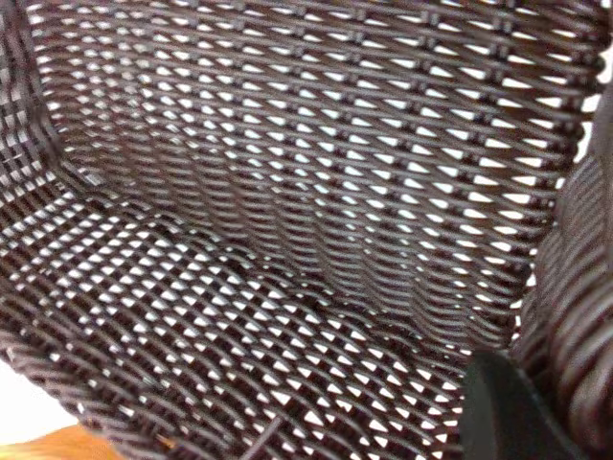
1. Distance of the surface at [604, 395] from the lens (centimetres)? Answer in JSON.
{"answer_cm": 9.9}
2. Estimate how far the surface at [423, 429] lies from the surface at [431, 389] in the physical scene. Give it in centimetres. Answer in JSON.
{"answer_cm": 2.1}
3. Does the surface at [423, 429] lie beyond 10 cm of the camera? Answer in JSON.
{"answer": true}
4. What's the z-distance of the surface at [431, 389] from the camera (centimetres)? Answer in JSON.
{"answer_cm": 23.8}
